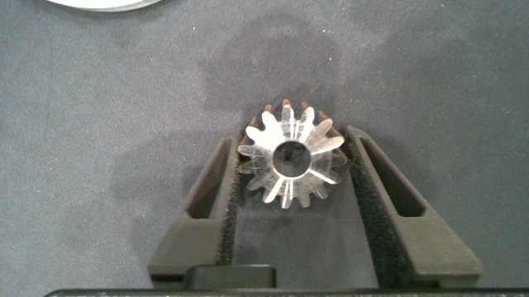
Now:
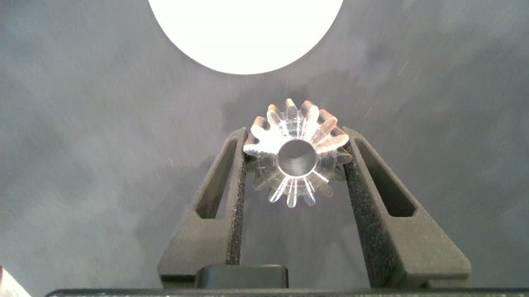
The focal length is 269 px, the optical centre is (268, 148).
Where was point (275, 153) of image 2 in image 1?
moved
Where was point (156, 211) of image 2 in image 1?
[48, 236]
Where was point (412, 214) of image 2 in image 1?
on the gripper
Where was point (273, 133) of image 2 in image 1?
moved
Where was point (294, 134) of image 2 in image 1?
moved
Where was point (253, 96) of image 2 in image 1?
[141, 48]
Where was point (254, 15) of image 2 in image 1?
out of view
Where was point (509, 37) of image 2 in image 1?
out of view
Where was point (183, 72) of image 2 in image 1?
[22, 21]
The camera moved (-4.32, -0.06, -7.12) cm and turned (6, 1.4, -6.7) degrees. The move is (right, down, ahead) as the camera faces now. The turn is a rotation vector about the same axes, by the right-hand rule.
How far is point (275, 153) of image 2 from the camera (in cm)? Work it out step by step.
Same point in image 1: it moved, so can't triangulate
Estimated depth ≈ 10.3 cm
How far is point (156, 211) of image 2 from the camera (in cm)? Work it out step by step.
Same point in image 1: (48, 236)
Lens distortion: small
Corrected for the turn = (48, 236) rotated by (-6, -1.4, 6.7) degrees = (17, 242)
Shift in x = 17 - 156 = -139 px
Pixels from centre = 17 - 268 = -251 px
Depth = (focal length * move right - pixels from centre * move ahead) / shift = (269 * (-4.32) - (-251) * (-7.12)) / (-139) = (-1162.08 - 1787.12) / (-139) = -2949.2 / (-139) = 21.2 cm
